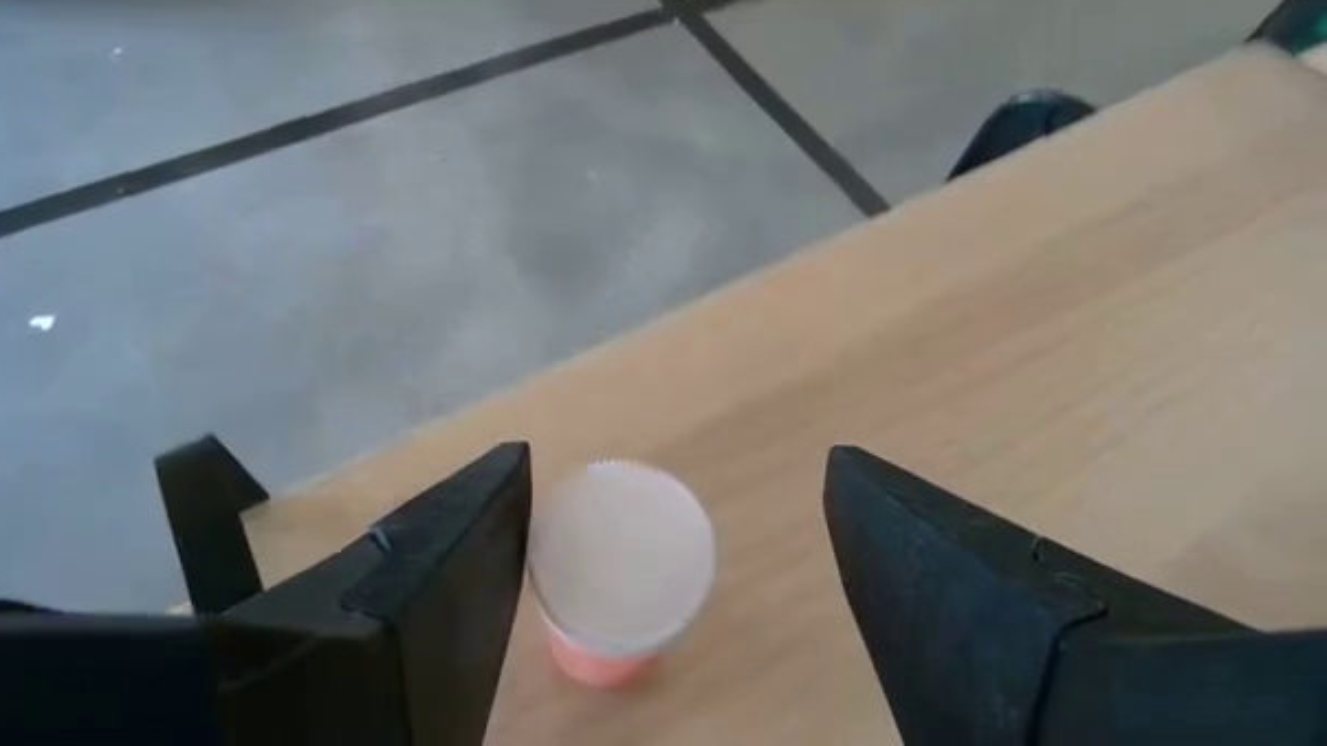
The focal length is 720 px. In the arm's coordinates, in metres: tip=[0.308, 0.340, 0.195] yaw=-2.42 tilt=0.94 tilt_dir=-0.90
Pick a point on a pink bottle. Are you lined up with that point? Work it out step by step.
Pink bottle: at (619, 571)
Where the gripper would land, going straight down: (693, 480)
Gap right in the image ≈ -0.011 m
Gap up in the image ≈ -0.016 m
Image right, in the arm's axes = (cos(yaw), sin(yaw)) = (cos(-2.42), sin(-2.42)) = (-0.751, -0.661)
Image up, in the arm's axes = (-sin(yaw), cos(yaw)) = (0.661, -0.751)
Move = gap right × image right + gap up × image up = -0.011 × (-0.751, -0.661) + (-0.016) × (0.661, -0.751) = (-0.002, 0.019) m
Target = tip + move = (0.308, 0.340) + (-0.002, 0.019) = (0.306, 0.359) m
Length of the move = √((-0.002)² + 0.019²) = 0.019 m
Lined up (within 0.02 m)? 0.019 < 0.02, so yes
